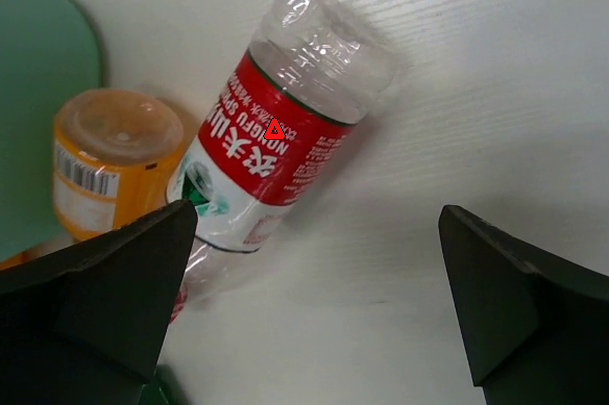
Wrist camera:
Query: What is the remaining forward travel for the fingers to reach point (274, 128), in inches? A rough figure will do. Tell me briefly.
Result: Around 2 in forward.
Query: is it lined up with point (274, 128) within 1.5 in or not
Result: yes
